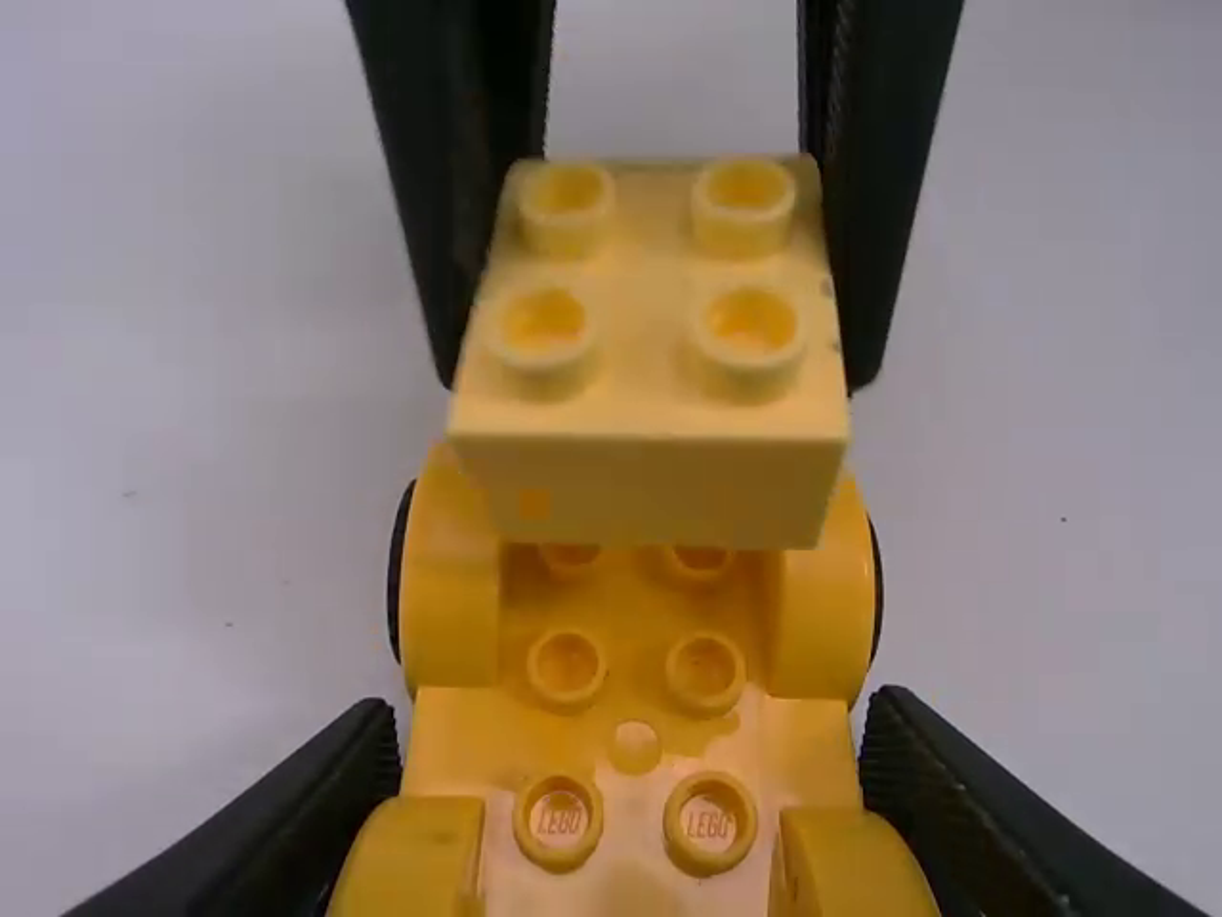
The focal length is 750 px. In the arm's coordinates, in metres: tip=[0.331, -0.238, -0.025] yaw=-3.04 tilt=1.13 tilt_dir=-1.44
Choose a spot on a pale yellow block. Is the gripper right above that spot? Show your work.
Pale yellow block: at (650, 365)
Going straight down, the gripper lands at: (631, 736)
Offset right in the image ~ 0.004 m
Offset up in the image ~ 0.014 m
Image right, in the arm's axes = (cos(yaw), sin(yaw)) = (cos(-3.04), sin(-3.04)) = (-0.995, -0.101)
Image up, in the arm's axes = (-sin(yaw), cos(yaw)) = (0.101, -0.995)
Move = offset right * image right + offset up * image up = 0.004 * (-0.995, -0.101) + 0.014 * (0.101, -0.995) = (-0.003, -0.014) m
Target = tip + move = (0.331, -0.238) + (-0.003, -0.014) = (0.328, -0.252) m
Distance to move = sqrt((-0.003)**2 + (-0.014)**2) = 0.014 m
Lined up (within 0.02 m)? 0.014 < 0.02, so yes
